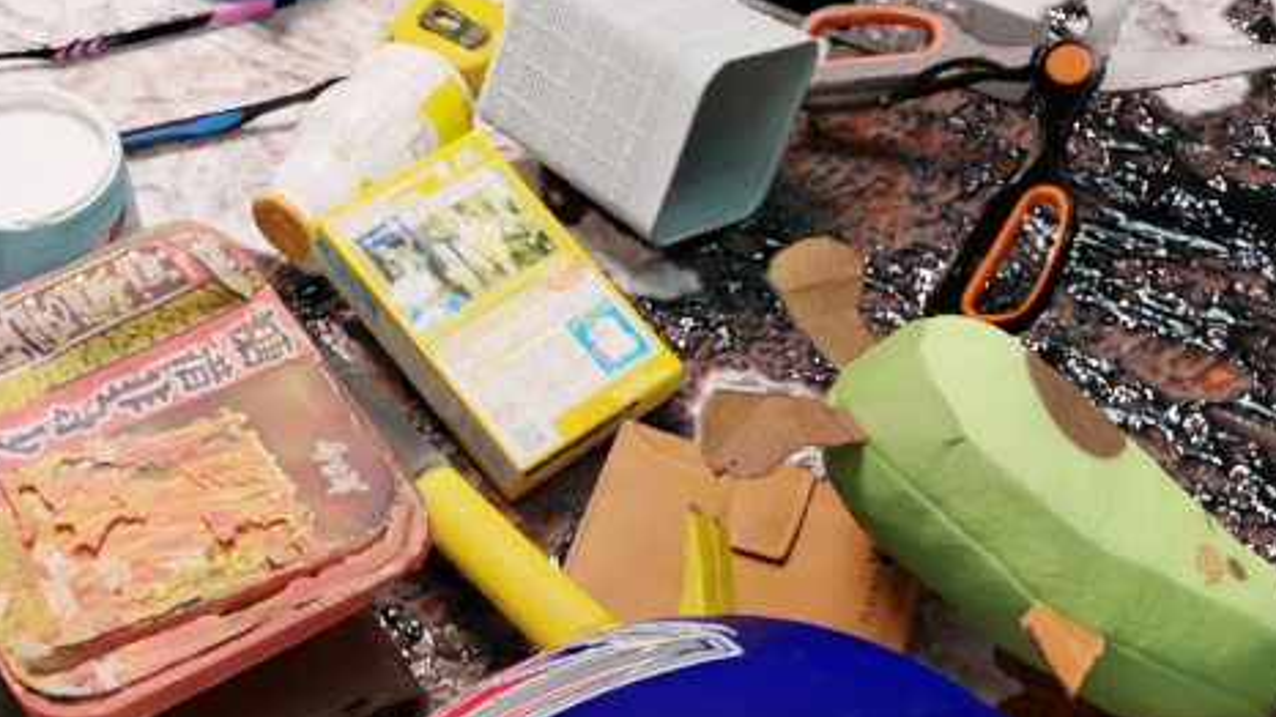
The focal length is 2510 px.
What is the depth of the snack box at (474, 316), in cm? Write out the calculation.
Opposite edges: (385, 179), (601, 439)
Physical size ≈ 13.9 cm
Apparent size = √((601 − 385)² + (439 − 179)²) = 338 px
Depth = focal length × physical size ÷ apparent size = 2510 × 13.9 ÷ 338 = 103.2 cm
